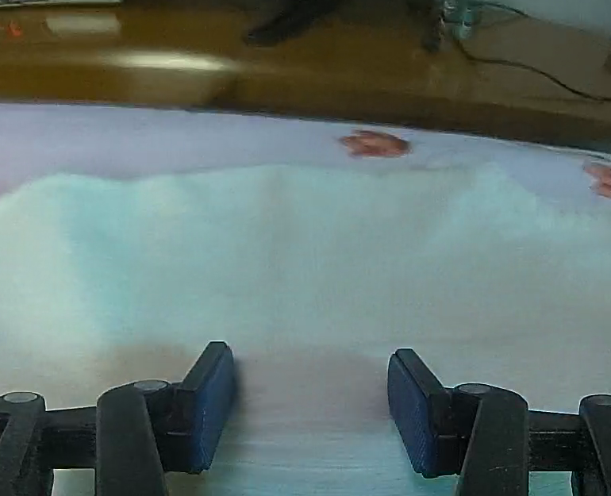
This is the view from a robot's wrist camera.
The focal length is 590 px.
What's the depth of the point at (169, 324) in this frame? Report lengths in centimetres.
About 16 centimetres.
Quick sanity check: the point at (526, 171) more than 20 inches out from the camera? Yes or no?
No.
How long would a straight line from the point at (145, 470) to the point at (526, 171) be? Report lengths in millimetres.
About 238 millimetres.
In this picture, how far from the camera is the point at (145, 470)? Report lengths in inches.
About 3 inches.
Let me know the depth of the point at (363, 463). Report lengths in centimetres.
About 13 centimetres.
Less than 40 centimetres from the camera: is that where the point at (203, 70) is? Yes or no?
No.
